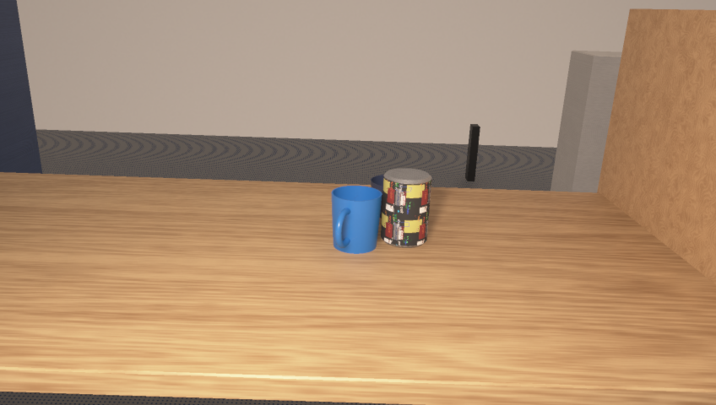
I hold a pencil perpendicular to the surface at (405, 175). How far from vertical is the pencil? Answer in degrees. 0
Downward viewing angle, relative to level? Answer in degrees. 19
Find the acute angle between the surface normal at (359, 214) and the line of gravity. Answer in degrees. 87
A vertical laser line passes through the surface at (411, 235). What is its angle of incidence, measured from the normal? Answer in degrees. 90
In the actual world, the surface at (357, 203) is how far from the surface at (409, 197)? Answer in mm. 83
